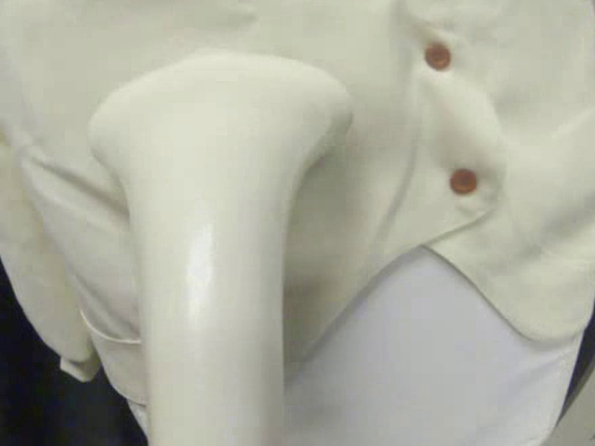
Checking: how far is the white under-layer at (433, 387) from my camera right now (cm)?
Its depth is about 25.9 cm.

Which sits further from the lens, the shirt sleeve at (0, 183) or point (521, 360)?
Point (521, 360) is further away.

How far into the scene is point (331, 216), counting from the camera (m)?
Somewhere near 0.220 m.

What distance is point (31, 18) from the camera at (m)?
It's roughly 0.164 m from the lens.

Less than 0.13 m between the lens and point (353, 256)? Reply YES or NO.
NO.

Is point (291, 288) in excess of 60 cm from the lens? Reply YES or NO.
NO.

